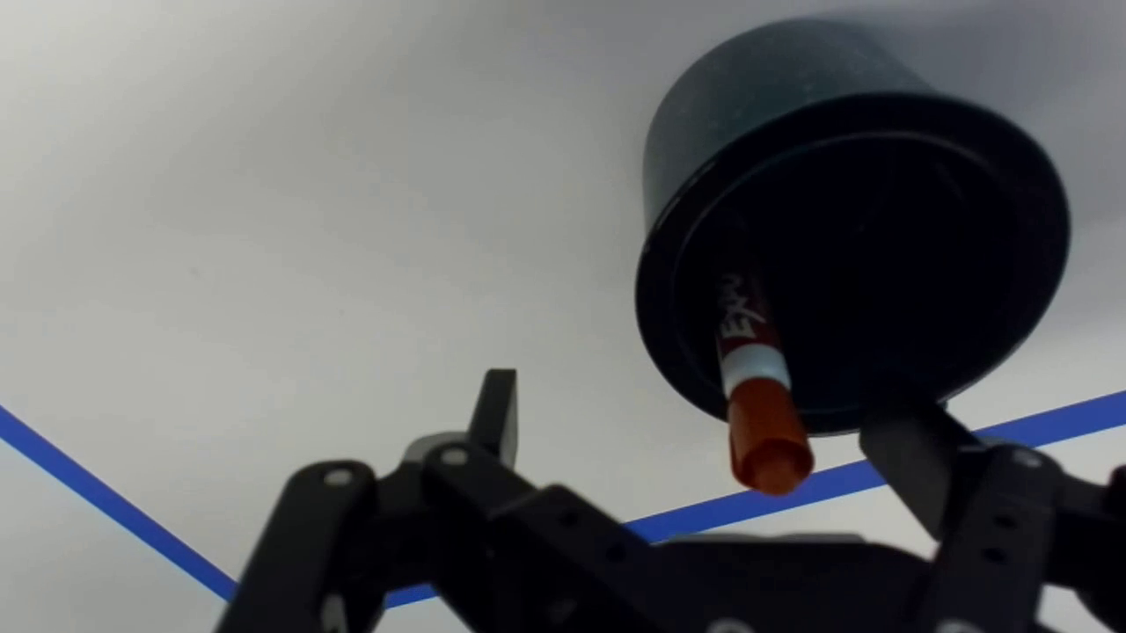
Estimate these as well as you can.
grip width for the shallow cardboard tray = Shallow cardboard tray not found.
